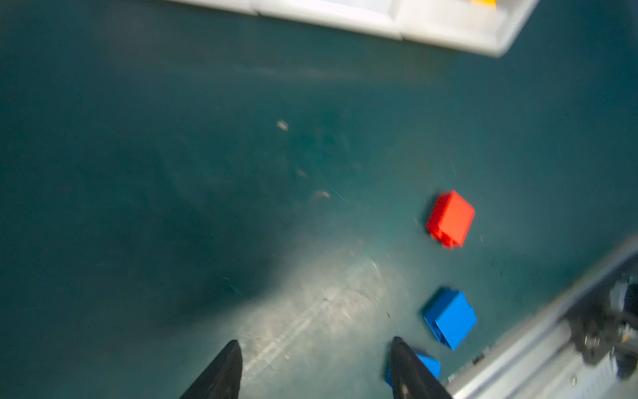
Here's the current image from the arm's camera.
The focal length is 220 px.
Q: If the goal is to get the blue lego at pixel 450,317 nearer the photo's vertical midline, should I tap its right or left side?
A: right
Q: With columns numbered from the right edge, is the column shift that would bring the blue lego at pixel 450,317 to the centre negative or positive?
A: positive
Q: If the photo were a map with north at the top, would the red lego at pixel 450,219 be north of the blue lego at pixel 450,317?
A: yes
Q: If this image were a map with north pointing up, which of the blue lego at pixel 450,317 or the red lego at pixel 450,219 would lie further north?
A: the red lego
